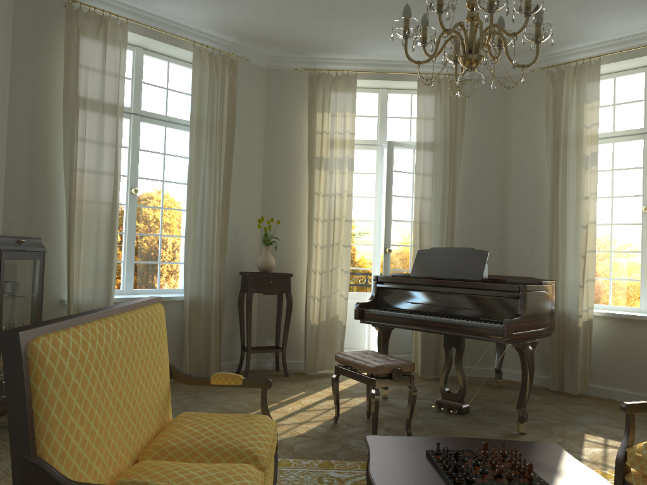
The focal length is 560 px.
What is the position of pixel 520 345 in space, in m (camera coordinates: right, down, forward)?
(1.49, 0.78, 4.23)

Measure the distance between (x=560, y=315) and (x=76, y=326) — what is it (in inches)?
205

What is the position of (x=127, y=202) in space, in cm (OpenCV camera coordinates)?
(-198, -41, 567)

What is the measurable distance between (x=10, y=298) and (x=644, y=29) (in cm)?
593

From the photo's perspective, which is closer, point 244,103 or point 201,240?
point 201,240

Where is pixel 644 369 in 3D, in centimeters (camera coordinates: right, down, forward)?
(309, 122, 539)

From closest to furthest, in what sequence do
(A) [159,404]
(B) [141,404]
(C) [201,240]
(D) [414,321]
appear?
(B) [141,404] < (A) [159,404] < (D) [414,321] < (C) [201,240]

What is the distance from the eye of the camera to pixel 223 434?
226 centimetres

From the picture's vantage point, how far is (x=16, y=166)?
4.67m

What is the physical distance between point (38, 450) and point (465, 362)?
559 centimetres

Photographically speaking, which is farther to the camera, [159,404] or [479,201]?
[479,201]

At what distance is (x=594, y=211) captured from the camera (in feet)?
18.4

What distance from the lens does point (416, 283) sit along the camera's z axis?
16.2ft

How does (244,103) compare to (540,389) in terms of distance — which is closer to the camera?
(540,389)

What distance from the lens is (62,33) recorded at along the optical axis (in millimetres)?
4920

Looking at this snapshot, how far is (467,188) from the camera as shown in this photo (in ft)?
21.4

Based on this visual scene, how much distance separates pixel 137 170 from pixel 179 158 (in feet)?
1.71

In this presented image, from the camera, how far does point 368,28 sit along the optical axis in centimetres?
556

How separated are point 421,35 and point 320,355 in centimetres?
436

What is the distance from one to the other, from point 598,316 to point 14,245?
5302 millimetres

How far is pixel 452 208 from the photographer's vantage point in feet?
20.6

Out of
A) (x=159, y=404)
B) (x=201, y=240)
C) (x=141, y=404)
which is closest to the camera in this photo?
(x=141, y=404)

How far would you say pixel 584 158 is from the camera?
5.68 m
